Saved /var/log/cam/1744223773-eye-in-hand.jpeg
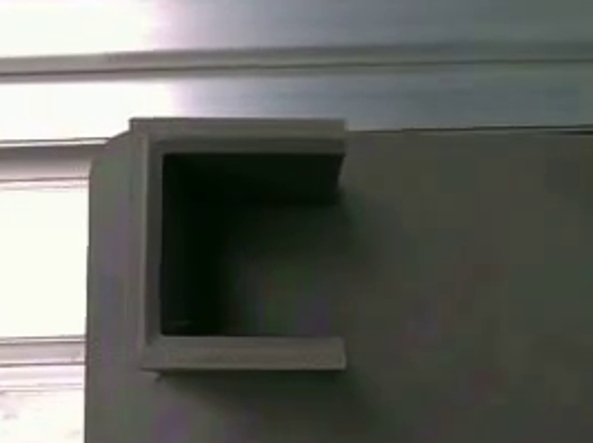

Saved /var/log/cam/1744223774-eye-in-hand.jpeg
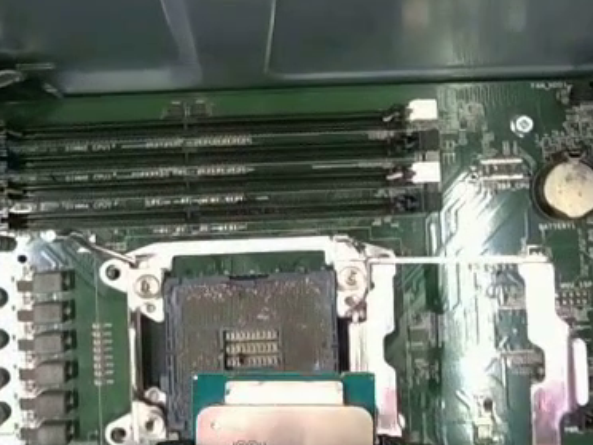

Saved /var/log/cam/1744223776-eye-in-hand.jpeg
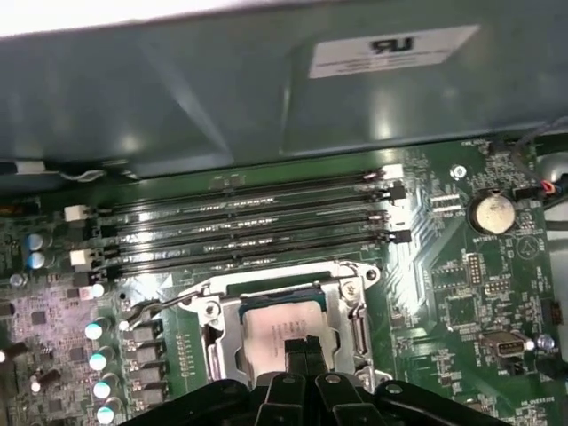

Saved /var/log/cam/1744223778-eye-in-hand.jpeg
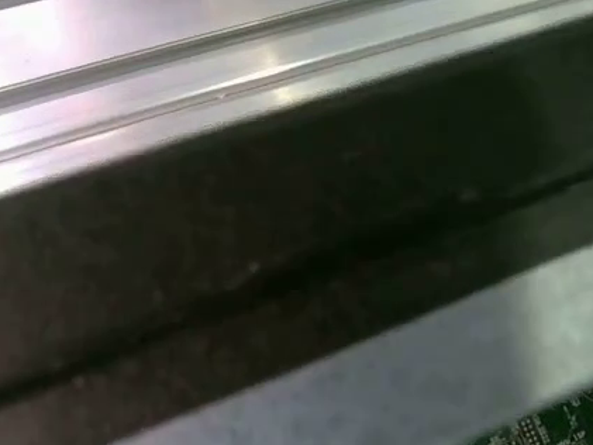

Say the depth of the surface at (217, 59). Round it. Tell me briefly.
The camera is 22 centimeters from the surface at (217, 59).
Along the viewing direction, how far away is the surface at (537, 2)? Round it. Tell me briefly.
I'd estimate 26 centimeters.
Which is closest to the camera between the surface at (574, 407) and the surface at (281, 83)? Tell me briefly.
The surface at (574, 407) is in front.
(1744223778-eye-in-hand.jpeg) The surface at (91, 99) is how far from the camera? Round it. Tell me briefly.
I'd say 20 centimeters.
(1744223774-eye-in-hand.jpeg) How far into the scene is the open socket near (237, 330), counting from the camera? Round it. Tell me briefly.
I'd say 22 centimeters.
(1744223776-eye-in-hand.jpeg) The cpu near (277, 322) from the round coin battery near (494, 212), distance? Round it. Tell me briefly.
Roughly 12 centimeters.
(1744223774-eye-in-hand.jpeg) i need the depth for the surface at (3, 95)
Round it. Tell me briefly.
21 centimeters, roughly.
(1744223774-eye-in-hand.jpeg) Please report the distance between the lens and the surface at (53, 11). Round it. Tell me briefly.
The camera is 15 centimeters from the surface at (53, 11).
